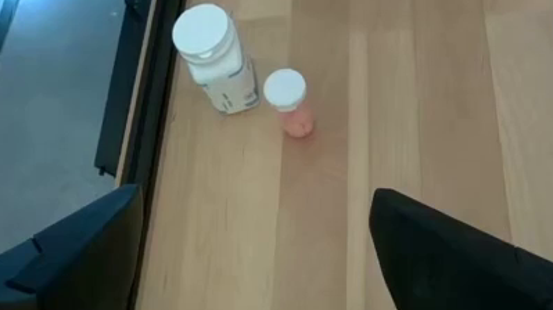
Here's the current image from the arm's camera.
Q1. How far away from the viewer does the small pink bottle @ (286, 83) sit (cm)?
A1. 28

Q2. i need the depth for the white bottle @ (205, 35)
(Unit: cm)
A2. 29

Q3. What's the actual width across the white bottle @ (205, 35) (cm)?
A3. 4

